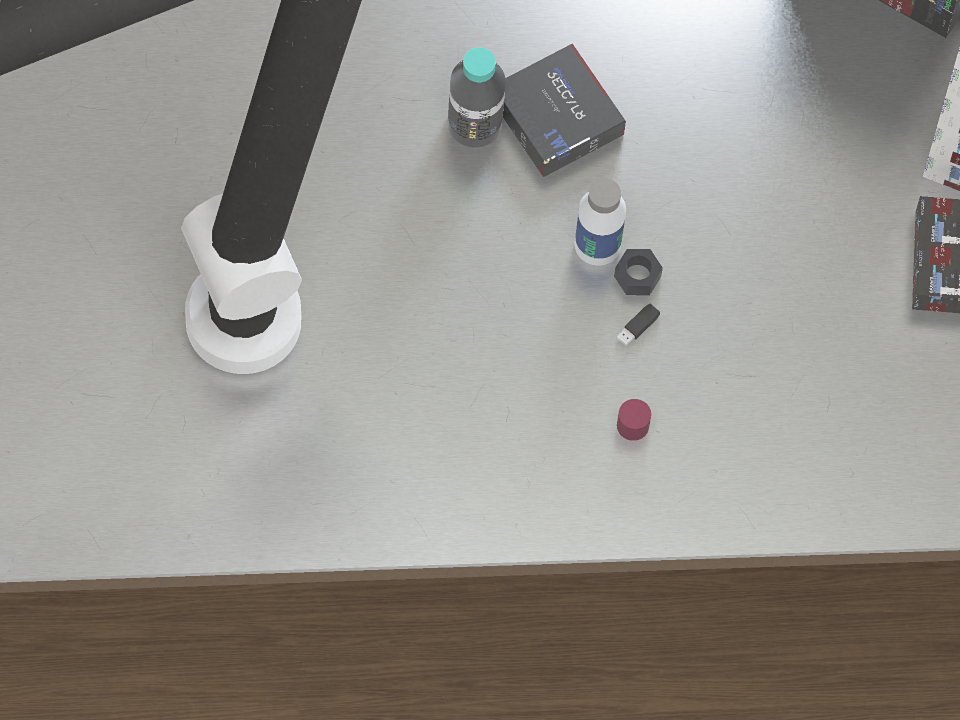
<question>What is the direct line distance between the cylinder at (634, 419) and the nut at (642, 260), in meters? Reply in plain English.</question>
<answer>The distance separating the cylinder at (634, 419) and the nut at (642, 260) is roughly 0.17 m.</answer>
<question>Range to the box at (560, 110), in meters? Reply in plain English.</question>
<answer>In this image, the depth of the box at (560, 110) is roughly 4.17 m.</answer>
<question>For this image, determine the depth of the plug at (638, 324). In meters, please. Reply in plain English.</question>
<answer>The plug at (638, 324) sits 4.10 m from the camera.</answer>
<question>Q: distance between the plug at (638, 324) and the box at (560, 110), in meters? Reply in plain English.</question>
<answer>From the plug at (638, 324) to the box at (560, 110) it is 0.23 m.</answer>
